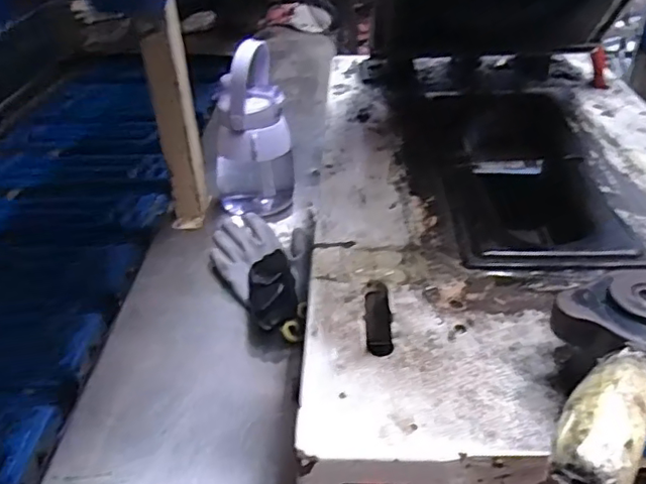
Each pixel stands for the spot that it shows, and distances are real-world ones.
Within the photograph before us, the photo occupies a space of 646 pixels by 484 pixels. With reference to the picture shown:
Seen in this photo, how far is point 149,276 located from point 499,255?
439mm

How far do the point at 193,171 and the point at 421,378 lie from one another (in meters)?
0.51

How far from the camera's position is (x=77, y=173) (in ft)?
3.55

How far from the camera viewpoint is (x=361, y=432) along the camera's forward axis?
0.35m

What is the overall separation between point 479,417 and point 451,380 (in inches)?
1.24

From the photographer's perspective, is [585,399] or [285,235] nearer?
[585,399]

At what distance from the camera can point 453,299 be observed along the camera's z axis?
0.44 m

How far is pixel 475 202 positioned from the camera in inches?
21.26

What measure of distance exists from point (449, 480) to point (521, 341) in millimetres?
110

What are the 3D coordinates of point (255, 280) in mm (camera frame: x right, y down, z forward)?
(-78, 45, 688)

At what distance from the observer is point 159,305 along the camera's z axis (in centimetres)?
68.2

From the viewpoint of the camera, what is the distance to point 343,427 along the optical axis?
1.150ft

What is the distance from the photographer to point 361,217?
54.2 centimetres

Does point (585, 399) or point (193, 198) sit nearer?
point (585, 399)

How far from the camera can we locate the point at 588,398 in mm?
269

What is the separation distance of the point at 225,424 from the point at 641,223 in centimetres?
41.0

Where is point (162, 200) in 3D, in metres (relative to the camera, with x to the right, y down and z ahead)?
(-0.248, -0.065, 0.913)

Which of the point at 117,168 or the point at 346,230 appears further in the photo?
the point at 117,168

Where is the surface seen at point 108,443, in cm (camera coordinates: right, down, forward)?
(-19.1, 17.9, 52.6)

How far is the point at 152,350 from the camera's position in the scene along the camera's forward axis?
0.61 metres

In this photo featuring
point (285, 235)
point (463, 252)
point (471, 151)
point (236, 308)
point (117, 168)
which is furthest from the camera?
point (117, 168)

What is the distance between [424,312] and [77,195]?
78.3 cm

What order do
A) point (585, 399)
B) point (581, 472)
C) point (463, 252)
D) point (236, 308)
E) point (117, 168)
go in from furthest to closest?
point (117, 168) → point (236, 308) → point (463, 252) → point (585, 399) → point (581, 472)
